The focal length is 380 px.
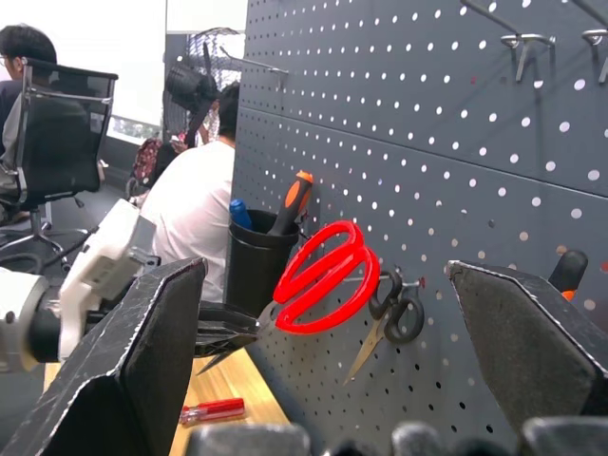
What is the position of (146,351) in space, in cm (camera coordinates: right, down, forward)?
(-2.7, 2.2, 6.5)

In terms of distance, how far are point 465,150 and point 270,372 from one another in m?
0.445

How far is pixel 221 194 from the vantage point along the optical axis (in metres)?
1.002

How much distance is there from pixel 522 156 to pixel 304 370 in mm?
371

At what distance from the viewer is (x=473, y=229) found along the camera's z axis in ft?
0.902

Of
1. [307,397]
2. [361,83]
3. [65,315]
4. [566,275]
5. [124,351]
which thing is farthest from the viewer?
[307,397]

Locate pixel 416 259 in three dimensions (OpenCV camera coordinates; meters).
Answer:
(0.100, 0.029, 0.320)

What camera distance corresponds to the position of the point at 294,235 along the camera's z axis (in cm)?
43.7

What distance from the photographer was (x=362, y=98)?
37.4cm

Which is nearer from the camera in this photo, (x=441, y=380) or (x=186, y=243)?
(x=441, y=380)

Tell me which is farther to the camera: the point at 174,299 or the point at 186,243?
the point at 186,243

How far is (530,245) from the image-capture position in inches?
9.52

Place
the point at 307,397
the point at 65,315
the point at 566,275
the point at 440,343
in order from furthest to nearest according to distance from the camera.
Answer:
the point at 307,397
the point at 440,343
the point at 65,315
the point at 566,275

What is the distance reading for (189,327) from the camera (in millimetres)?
88

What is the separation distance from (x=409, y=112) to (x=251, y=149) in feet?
1.114

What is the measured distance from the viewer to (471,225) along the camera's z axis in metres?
0.276

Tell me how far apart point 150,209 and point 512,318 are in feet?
3.461

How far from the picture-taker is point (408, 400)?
0.334 metres

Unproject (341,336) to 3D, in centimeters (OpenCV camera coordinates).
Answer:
(4.7, 12.3, 41.9)

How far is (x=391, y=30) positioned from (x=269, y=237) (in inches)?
9.22

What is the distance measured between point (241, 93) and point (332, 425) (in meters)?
0.520

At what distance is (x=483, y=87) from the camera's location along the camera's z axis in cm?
26.5

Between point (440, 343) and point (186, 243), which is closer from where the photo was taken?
point (440, 343)
